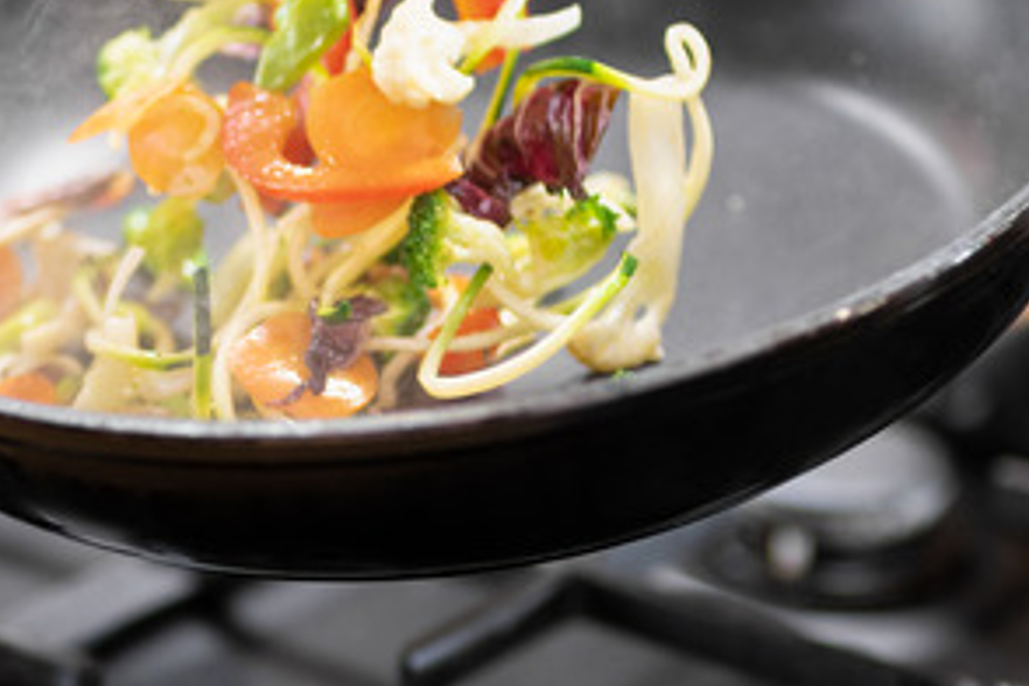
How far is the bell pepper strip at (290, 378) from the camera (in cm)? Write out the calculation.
Edge pixels: (227, 366), (376, 366)
Real size ≈ 3.6 cm
Size in pixels = 376 - 227 = 149 px
Focal length ≈ 2940 px
Depth = focal length × real size / size in pixels = 2940 × 3.6 / 149 = 71.0 cm
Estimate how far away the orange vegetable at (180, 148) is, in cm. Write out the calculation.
Edge pixels: (188, 84), (188, 198)
Real size ≈ 2.8 cm
Size in pixels = 198 - 84 = 114 px
Depth = focal length × real size / size in pixels = 2940 × 2.8 / 114 = 72.2 cm
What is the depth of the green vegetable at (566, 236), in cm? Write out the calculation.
Edge pixels: (507, 227), (625, 227)
Real size ≈ 2.9 cm
Size in pixels = 625 - 507 = 118 px
Depth = focal length × real size / size in pixels = 2940 × 2.9 / 118 = 72.3 cm
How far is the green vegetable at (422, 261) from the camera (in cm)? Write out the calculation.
Edge pixels: (418, 197), (412, 334)
Real size ≈ 3.4 cm
Size in pixels = √((418 - 412)² + (334 - 197)²) = 137 px
Depth = focal length × real size / size in pixels = 2940 × 3.4 / 137 = 73.0 cm
